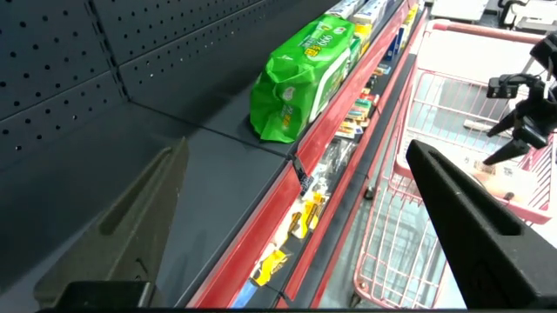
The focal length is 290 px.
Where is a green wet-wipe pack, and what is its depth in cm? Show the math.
Position in the image: (304, 74)
Edges: (268, 59), (318, 87)
Size in pixels = √((318 − 268)² + (87 − 59)²) = 57 px
Actual size ≈ 6.5 cm
Distance = focal length × actual size / size in pixels = 290 × 6.5 / 57 = 33.1 cm
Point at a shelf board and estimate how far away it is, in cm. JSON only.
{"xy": [200, 165], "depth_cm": 36.1}
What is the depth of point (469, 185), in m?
0.097
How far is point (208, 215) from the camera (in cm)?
30.3
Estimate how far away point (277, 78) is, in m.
0.324
